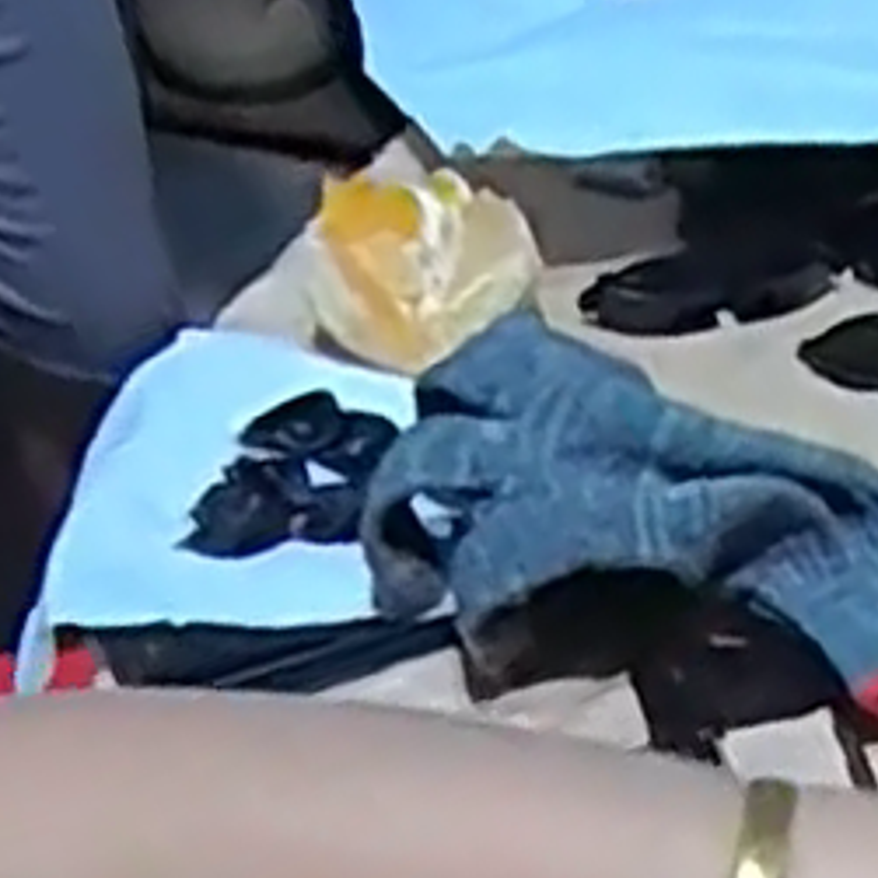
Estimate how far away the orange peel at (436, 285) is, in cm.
57.0
